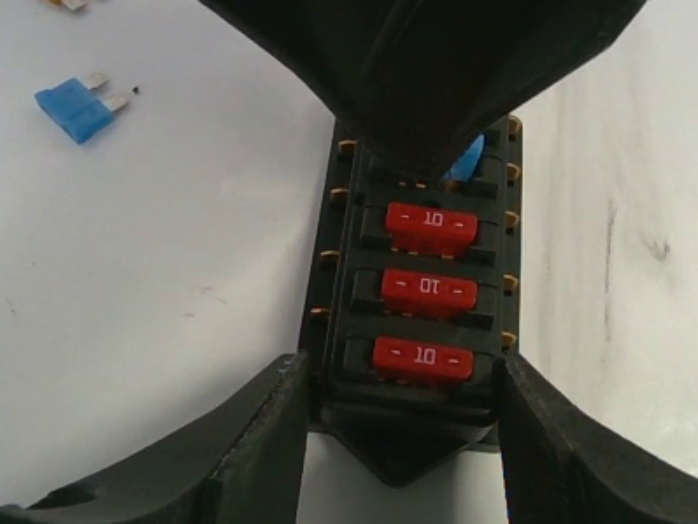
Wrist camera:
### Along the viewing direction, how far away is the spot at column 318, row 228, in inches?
The spot at column 318, row 228 has a depth from the camera of 6.7 in.

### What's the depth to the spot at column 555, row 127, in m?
Looking through the camera, the spot at column 555, row 127 is about 0.202 m away.

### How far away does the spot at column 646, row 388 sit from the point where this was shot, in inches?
The spot at column 646, row 388 has a depth from the camera of 6.6 in.

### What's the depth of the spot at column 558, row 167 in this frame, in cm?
Relative to the camera, the spot at column 558, row 167 sits at a depth of 19.5 cm.

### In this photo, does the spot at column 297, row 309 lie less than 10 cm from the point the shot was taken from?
No.

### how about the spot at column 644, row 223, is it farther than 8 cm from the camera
Yes.

